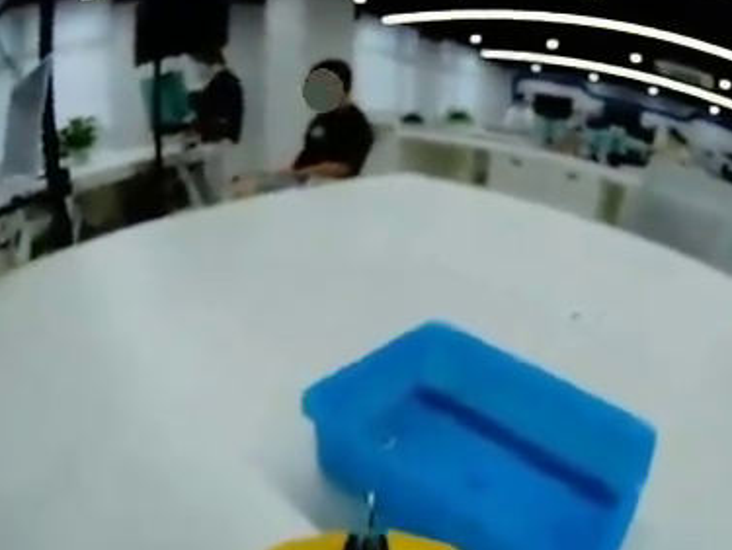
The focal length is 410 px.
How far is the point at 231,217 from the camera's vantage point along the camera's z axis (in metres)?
0.72

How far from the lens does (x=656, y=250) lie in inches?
28.28

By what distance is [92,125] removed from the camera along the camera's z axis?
2.40 m

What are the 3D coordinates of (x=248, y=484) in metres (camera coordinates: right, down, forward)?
(-0.068, 0.119, 0.209)

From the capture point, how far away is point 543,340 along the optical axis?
0.37 meters

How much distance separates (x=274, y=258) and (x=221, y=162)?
73.15 inches

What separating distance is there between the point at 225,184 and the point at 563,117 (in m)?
3.91

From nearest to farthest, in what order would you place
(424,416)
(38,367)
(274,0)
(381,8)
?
(424,416)
(38,367)
(274,0)
(381,8)

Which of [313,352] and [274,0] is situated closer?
[313,352]

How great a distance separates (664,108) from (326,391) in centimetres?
506.4

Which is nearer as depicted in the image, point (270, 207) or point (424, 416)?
point (424, 416)

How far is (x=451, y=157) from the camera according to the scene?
135.66 inches

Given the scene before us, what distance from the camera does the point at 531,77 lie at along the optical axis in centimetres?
444.2

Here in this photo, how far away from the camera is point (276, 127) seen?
3.63 m

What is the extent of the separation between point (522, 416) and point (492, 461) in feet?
0.11

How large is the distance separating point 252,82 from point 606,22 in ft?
12.00

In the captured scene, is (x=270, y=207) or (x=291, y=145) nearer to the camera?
(x=270, y=207)

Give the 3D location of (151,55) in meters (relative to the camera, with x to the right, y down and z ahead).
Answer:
(-0.970, -1.050, 1.530)

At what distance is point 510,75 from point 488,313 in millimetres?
5226

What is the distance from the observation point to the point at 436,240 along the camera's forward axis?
24.68 inches

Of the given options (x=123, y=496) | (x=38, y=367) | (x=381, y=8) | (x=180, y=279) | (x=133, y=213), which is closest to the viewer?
(x=123, y=496)

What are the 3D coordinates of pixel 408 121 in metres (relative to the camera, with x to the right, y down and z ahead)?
(0.550, -2.001, 5.096)

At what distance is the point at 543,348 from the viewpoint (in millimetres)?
360
